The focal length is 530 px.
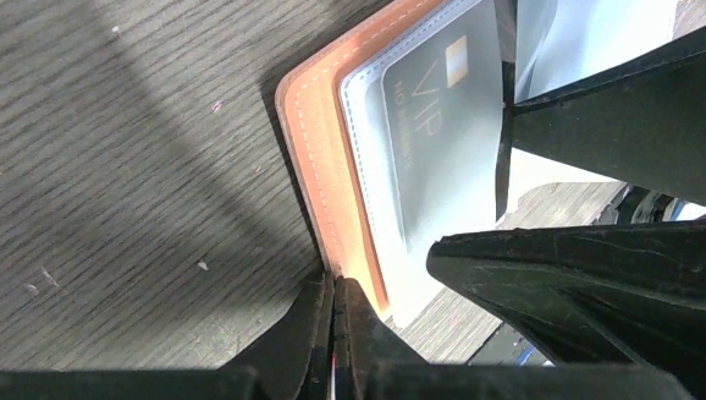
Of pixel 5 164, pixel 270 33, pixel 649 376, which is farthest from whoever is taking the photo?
pixel 270 33

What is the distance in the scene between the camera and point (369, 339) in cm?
9.3

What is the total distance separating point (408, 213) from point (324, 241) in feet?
0.091

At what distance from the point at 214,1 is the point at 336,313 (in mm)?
65

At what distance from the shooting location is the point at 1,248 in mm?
85

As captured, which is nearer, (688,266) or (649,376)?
(649,376)

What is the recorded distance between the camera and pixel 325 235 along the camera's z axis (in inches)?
5.35

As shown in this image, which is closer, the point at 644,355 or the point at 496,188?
the point at 644,355

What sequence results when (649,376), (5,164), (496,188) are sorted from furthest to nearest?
(496,188) > (5,164) > (649,376)

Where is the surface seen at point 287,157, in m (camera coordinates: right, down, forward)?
(-0.015, -0.010, 0.120)

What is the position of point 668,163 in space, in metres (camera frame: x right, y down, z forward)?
(0.090, -0.010, 0.153)

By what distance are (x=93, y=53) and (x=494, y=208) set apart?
13.9 cm

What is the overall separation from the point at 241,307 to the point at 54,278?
0.048 meters

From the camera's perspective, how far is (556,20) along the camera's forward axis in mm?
156

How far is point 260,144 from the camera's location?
0.113 m

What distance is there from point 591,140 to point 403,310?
78 millimetres

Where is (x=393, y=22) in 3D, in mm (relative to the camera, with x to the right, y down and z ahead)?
(9, -40, 120)

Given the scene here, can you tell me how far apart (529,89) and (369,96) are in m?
0.068

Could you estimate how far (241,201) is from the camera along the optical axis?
0.382 feet

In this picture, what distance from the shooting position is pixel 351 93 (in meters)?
0.116

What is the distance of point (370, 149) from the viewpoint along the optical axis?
12.8cm

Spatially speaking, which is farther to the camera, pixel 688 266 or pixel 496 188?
pixel 496 188

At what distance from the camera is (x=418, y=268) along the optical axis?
169mm
